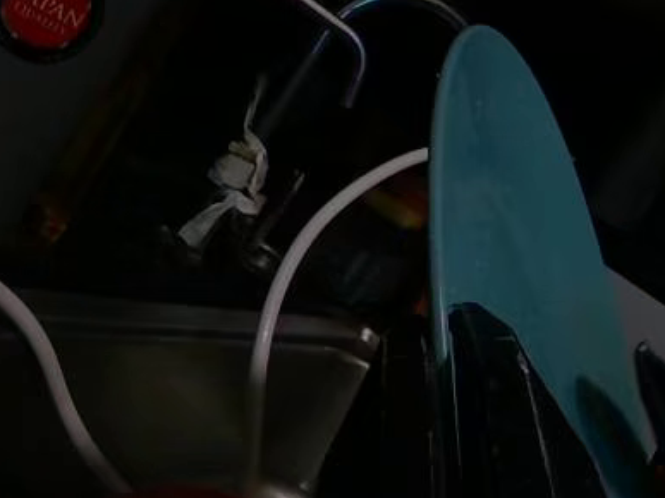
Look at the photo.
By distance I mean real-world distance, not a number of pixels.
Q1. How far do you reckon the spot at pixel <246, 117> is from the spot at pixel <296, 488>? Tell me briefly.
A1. Close to 14.3 inches.

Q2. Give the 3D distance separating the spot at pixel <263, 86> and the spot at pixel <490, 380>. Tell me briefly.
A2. Approximately 19.2 inches.

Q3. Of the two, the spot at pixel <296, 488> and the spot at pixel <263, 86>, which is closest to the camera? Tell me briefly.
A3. That's the spot at pixel <263, 86>.

